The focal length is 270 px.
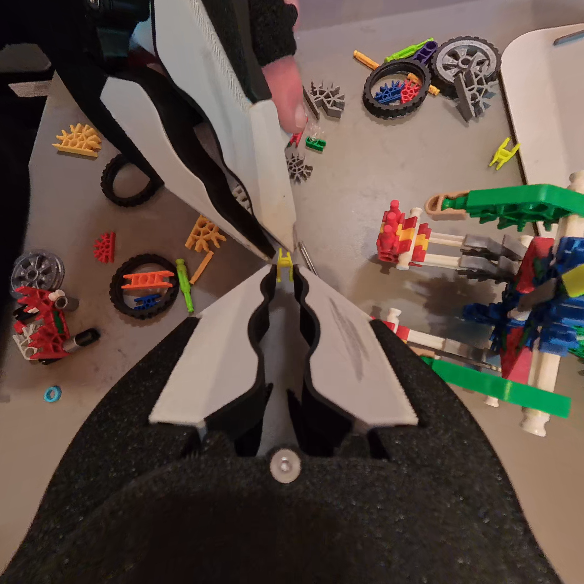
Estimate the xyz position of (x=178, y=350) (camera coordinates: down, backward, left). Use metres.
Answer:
(0.018, -0.081, 0.035)

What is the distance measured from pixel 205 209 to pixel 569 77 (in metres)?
0.253

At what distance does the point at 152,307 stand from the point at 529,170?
0.252 metres

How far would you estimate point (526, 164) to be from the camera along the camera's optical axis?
171 millimetres

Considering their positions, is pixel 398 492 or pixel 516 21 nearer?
pixel 398 492

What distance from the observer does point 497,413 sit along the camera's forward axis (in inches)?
5.68

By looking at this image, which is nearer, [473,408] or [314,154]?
[473,408]

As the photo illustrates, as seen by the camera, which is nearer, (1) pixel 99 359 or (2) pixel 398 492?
(2) pixel 398 492

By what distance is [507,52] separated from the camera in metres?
0.191

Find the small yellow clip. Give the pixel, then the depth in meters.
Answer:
(284,263), 0.142 meters

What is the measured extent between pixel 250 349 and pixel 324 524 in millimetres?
48

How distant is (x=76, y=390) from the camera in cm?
17.0

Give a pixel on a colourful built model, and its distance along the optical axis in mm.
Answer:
(536,288), 92 mm

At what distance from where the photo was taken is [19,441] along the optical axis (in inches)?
6.53

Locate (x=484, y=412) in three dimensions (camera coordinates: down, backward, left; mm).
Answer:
(65, -145, -104)

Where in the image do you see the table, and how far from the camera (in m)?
(348, 191), 0.184 m

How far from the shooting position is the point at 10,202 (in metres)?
0.198

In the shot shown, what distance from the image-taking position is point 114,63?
0.355ft

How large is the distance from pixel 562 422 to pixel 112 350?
264mm

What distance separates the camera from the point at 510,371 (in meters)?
0.104
